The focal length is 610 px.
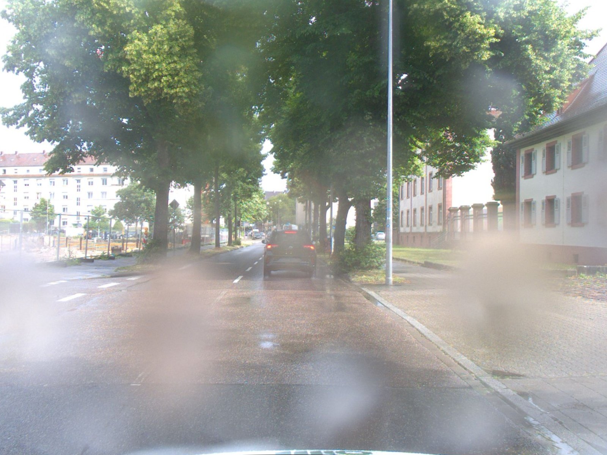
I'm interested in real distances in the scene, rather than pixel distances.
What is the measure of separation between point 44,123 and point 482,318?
21.5m

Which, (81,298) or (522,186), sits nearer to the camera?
(81,298)

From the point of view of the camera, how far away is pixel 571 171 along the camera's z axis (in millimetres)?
32891

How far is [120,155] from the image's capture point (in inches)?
1013

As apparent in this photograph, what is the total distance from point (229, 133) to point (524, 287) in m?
23.2

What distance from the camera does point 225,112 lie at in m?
35.4

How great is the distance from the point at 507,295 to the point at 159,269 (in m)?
14.5

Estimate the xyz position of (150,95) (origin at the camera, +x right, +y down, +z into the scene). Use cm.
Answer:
(-499, -410, 1988)

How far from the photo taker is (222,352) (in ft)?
23.8

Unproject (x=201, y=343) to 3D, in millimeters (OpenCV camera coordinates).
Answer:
(-1311, 1425, 7863)

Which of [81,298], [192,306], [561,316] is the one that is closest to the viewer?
[561,316]

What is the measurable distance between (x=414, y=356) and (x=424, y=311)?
399cm

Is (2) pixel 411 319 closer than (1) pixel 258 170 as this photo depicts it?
Yes

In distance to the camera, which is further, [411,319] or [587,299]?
[587,299]

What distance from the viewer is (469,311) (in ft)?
36.1

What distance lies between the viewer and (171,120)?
2489 cm

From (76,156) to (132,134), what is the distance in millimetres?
2960

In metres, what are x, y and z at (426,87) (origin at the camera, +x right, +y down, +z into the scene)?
(4.20, -4.57, 20.91)

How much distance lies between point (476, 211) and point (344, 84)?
30.6 metres

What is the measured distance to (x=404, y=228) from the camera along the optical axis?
76.8 metres

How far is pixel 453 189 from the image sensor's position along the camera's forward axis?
5792 cm

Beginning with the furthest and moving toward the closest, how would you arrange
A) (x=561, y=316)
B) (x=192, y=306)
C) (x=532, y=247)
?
(x=532, y=247) → (x=192, y=306) → (x=561, y=316)

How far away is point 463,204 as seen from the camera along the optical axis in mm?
52279
